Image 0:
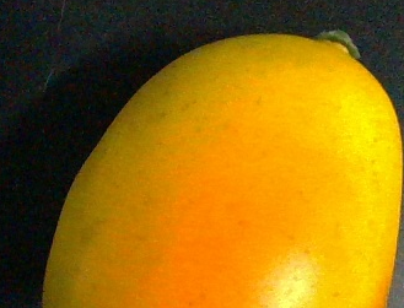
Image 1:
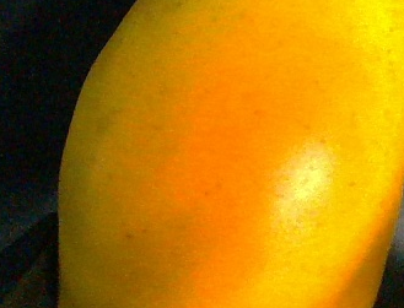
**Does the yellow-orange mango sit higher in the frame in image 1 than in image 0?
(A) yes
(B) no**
(A)

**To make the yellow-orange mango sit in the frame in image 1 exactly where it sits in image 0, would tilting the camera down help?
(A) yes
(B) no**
(B)

